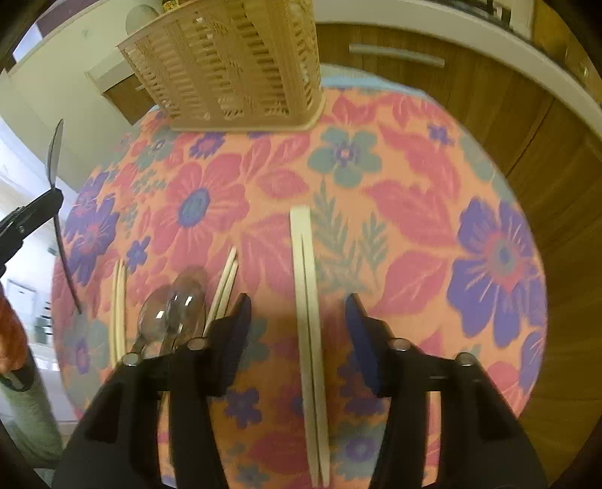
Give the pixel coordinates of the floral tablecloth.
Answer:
(394, 210)

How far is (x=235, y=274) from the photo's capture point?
6.09 inches

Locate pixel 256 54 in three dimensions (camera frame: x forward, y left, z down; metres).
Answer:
(0.125, 0.032, -0.140)

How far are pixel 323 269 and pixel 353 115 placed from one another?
0.153 m

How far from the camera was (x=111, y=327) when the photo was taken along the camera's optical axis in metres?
0.154

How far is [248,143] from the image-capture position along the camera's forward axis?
7.90 inches

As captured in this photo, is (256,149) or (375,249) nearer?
(375,249)

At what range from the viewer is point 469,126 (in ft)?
0.969

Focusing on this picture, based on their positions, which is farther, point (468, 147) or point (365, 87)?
point (365, 87)

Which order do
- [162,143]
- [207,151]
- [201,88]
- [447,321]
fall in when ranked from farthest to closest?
1. [162,143]
2. [207,151]
3. [201,88]
4. [447,321]

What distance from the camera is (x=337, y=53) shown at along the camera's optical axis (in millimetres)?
258

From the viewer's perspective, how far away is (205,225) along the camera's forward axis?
0.174 metres

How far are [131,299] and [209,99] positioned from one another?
0.198 metres

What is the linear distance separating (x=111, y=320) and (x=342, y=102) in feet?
1.037

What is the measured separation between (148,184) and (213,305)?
16.3cm

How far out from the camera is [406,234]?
147 millimetres

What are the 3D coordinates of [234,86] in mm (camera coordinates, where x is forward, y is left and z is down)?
(158, 56, -135)

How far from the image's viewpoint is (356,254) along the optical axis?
147 millimetres
